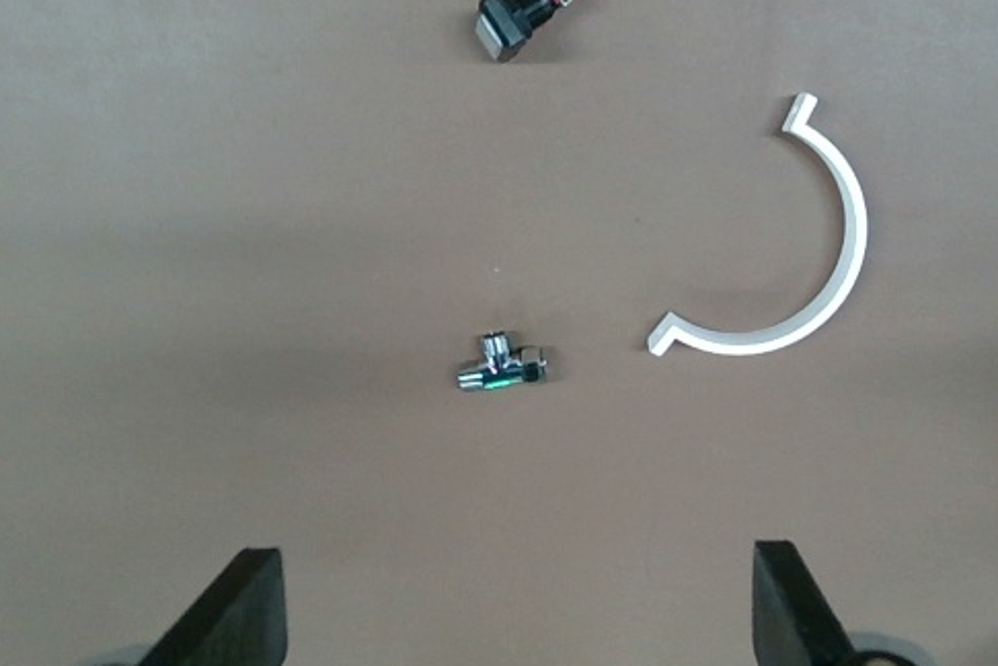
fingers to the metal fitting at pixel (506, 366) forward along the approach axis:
15 inches
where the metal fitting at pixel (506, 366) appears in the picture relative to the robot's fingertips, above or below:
above
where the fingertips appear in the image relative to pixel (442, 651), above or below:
above
